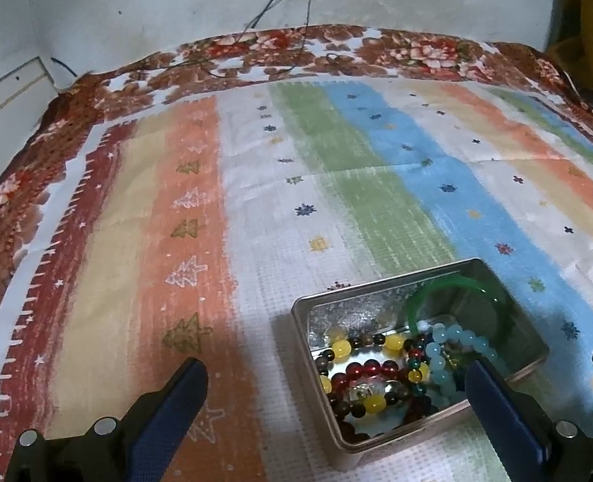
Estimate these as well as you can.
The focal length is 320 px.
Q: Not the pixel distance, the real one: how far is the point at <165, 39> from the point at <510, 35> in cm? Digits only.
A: 141.8
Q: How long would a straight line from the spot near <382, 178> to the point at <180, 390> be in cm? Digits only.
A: 37.1
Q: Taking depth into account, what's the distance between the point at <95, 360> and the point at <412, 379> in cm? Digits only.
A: 26.2
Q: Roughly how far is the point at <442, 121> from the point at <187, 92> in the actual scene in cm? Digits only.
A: 59.6
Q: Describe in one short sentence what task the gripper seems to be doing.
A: The gripper seems to be handling beaded jewelry in a small rectangular container.
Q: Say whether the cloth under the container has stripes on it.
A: Yes, it has colored stripes.
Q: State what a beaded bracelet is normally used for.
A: Wearing on the wrist as jewelry
